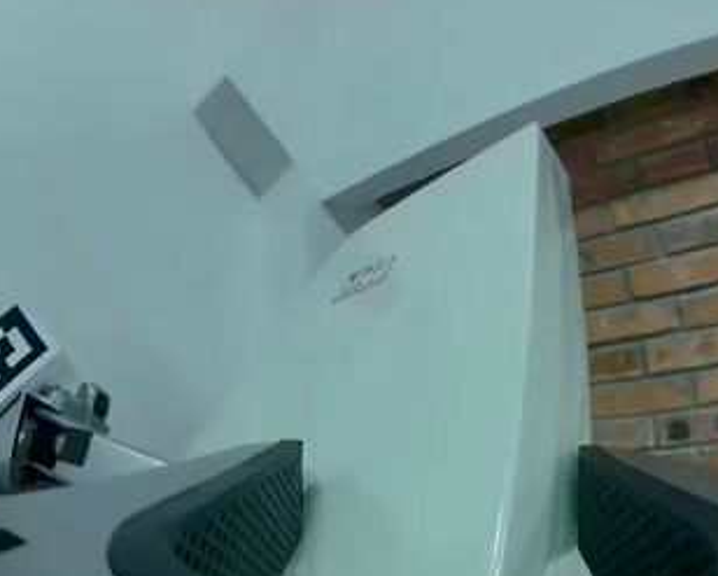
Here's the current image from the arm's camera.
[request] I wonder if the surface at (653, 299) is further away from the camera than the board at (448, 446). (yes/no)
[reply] Yes
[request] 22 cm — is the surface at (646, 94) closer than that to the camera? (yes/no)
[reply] No
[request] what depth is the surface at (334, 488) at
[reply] About 10.0 cm
